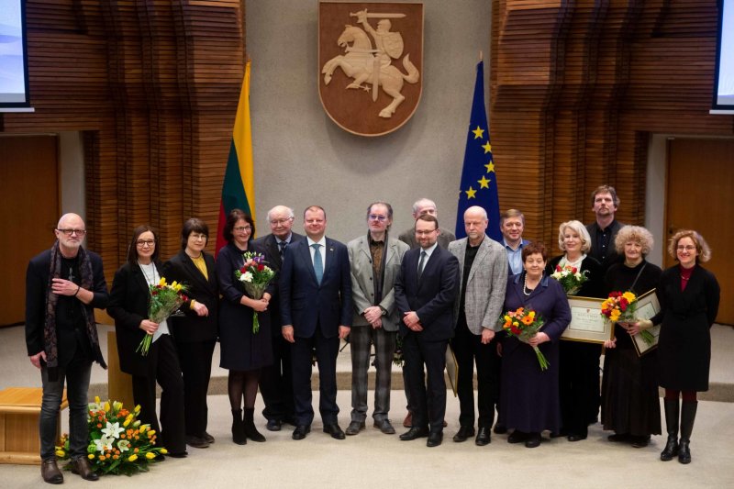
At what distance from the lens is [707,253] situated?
6.09 meters

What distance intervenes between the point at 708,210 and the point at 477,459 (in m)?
4.49

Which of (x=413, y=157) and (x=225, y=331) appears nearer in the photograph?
(x=225, y=331)

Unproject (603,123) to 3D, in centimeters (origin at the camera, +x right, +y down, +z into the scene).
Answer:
(207, -106, 927)

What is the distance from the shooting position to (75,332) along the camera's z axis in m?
5.66

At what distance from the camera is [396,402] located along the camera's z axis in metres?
7.68

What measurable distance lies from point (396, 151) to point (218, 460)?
408 centimetres

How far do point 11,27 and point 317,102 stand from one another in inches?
106

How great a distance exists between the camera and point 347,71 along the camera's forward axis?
30.3 ft

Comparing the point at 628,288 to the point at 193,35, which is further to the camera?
the point at 193,35

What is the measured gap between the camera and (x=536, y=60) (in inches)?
347

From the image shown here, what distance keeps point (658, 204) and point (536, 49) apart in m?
1.98

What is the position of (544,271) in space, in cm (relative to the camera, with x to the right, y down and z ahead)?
(111, 17, 660)

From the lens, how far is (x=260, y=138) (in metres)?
9.51

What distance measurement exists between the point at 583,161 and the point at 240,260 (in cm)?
404

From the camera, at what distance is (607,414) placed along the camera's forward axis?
6.59m

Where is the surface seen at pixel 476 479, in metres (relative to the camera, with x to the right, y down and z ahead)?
(0.62, 1.32, 5.96)

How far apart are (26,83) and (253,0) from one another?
220cm

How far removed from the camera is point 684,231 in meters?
6.18

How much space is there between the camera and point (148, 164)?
30.5 ft
